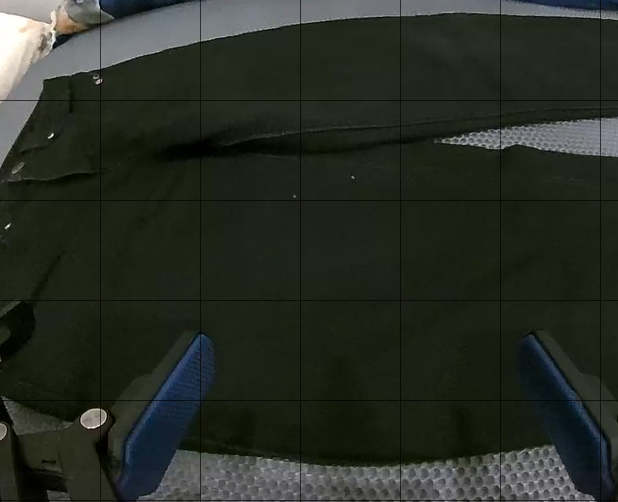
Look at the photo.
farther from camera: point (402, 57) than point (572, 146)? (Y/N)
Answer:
Y
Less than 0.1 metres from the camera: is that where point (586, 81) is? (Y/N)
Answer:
N
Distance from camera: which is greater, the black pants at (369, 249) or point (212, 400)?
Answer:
the black pants at (369, 249)
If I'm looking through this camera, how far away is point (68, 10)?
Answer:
roughly 0.500 metres
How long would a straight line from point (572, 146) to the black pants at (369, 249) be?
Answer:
roughly 0.175 metres
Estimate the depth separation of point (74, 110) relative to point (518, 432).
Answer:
roughly 0.217 metres
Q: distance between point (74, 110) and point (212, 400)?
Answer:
roughly 0.359 metres
